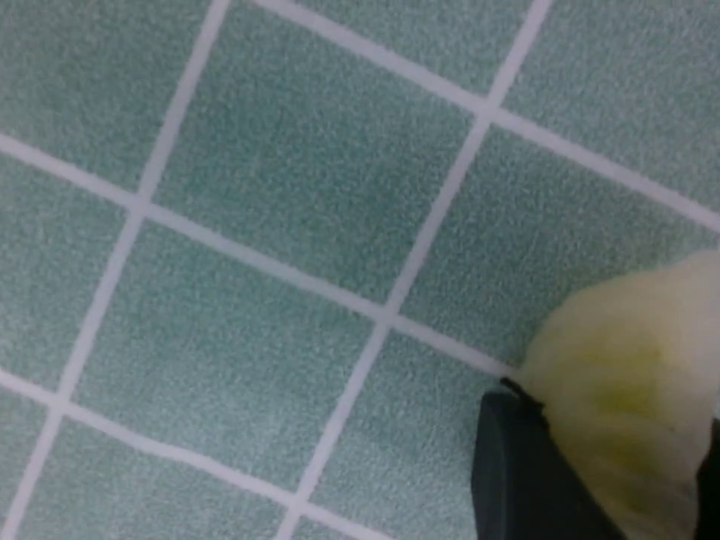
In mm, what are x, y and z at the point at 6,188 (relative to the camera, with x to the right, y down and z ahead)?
(-64, -15, 120)

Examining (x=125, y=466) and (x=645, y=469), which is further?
(x=125, y=466)

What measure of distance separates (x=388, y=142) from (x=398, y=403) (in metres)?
0.050

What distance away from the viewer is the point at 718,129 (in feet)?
0.415

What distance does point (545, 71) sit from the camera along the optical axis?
0.403 feet

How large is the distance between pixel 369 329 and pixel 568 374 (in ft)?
0.118

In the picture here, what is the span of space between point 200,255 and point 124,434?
0.127ft

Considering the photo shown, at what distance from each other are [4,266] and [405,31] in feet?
0.277

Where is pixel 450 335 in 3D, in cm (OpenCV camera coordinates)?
(1.7, 1.3, 13.0)

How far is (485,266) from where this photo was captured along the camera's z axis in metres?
0.128

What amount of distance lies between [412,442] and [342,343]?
2.4 cm

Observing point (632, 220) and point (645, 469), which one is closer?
point (645, 469)

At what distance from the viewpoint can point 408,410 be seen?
13.2cm

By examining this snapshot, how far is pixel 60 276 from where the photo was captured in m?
0.123

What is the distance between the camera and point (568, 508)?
87mm

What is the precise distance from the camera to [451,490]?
135 mm

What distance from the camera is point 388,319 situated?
12.9cm

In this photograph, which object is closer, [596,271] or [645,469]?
[645,469]

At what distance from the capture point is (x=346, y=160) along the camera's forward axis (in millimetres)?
123

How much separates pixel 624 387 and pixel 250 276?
0.218 ft

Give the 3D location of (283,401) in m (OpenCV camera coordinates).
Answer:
(-0.015, 0.026, 0.130)
